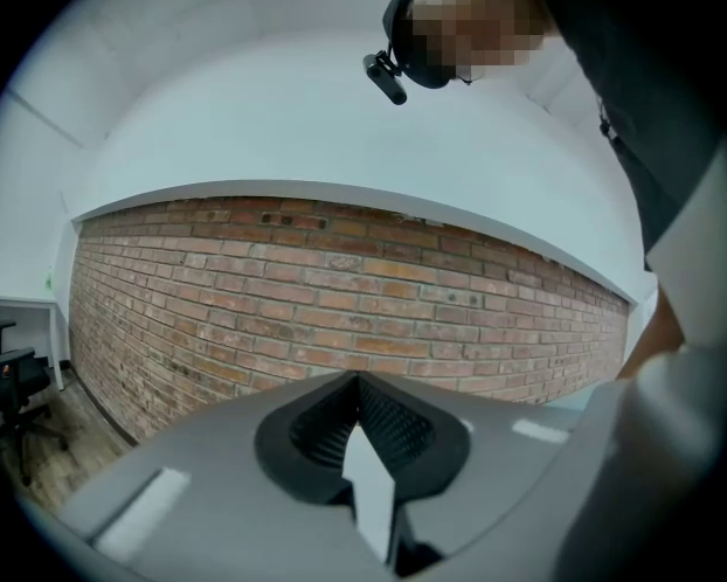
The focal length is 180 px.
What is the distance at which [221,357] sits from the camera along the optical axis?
0.449 metres

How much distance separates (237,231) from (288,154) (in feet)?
0.966

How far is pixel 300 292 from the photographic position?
0.489m

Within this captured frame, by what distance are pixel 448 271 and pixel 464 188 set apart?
25.1cm

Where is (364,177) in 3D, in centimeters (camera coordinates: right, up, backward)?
(0.3, 27.7, -38.3)

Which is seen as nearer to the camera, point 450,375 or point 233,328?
point 233,328

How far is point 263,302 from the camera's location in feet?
1.566

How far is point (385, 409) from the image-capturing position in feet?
0.242

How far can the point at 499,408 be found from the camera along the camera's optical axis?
0.150 feet

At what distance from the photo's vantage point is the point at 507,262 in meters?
0.553

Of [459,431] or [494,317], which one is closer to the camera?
[459,431]

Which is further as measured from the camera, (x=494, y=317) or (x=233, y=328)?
(x=494, y=317)

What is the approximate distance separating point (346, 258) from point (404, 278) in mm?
183

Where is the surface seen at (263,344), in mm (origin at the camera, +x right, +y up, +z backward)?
(-294, -159, -467)

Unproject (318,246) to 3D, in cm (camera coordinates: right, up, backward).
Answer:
(-13.3, 13.4, -50.3)

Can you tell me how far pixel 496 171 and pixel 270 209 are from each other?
74.2 centimetres

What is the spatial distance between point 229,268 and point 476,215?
0.747 metres

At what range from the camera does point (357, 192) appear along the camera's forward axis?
1.337 ft

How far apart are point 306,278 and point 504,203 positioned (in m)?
0.631

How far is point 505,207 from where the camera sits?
0.413m

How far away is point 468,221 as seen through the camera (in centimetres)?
45.1
